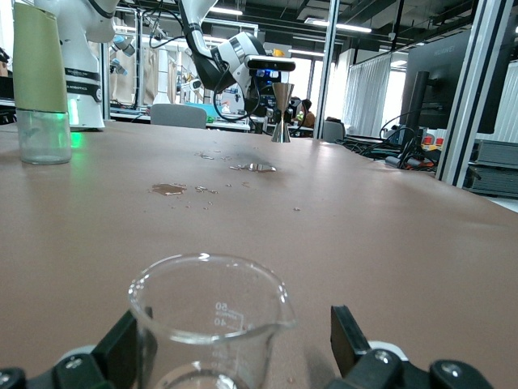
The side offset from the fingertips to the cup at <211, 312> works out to 1.5cm left.
